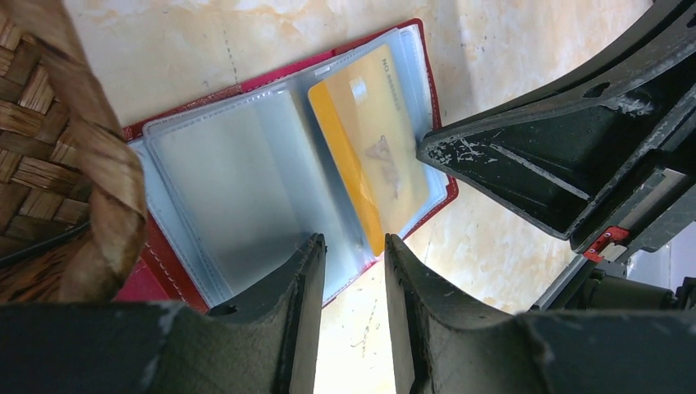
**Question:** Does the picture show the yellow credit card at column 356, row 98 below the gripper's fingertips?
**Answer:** No.

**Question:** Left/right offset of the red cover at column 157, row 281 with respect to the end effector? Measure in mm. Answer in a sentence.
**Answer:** Lining my fingers up with the red cover at column 157, row 281 takes a sideways move of 69 mm left.

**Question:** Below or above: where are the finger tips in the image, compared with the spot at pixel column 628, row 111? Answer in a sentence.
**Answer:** In the image, the finger tips are below the spot at pixel column 628, row 111.

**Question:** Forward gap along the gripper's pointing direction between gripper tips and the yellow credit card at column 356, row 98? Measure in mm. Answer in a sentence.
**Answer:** Counting only the direction the gripper points, the yellow credit card at column 356, row 98 is ahead of the jaw tips by 51 mm.

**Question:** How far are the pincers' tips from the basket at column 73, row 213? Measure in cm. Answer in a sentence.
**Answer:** Distance from the claw tips to the basket at column 73, row 213 is estimated at 9.7 cm.

